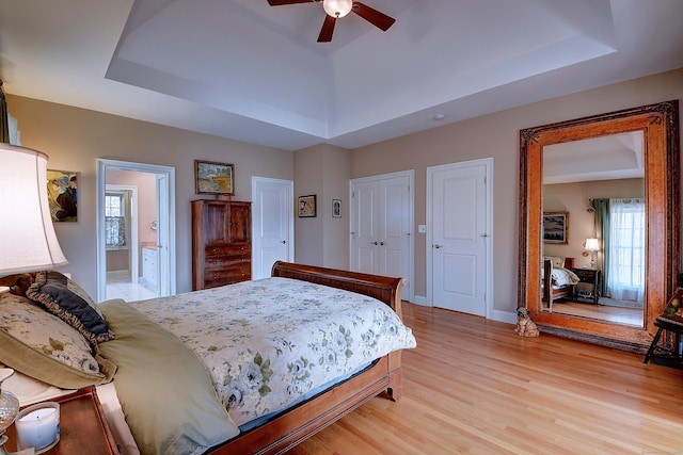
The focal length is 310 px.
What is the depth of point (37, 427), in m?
0.729
